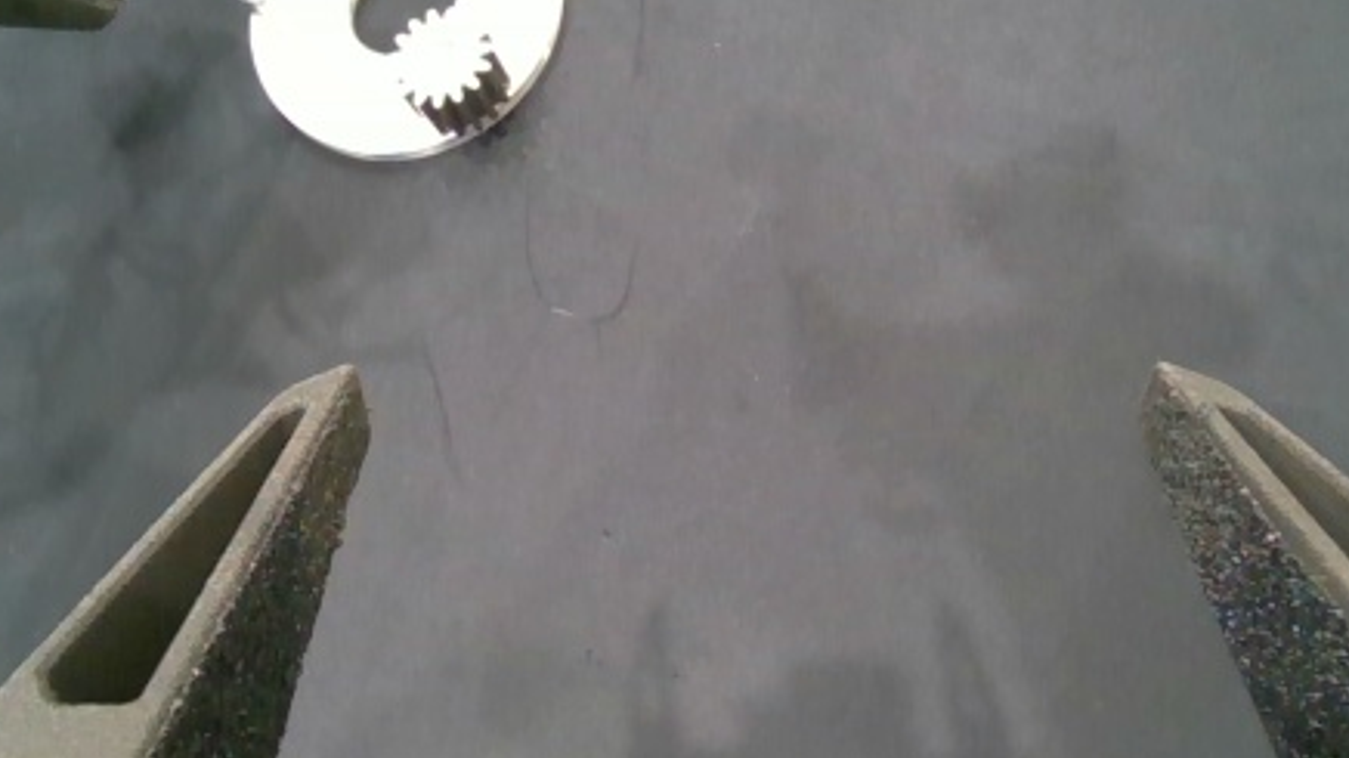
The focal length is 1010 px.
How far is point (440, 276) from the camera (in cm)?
40.5
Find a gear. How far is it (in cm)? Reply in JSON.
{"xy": [450, 69], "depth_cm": 38.6}
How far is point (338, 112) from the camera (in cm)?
41.5
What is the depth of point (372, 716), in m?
0.378
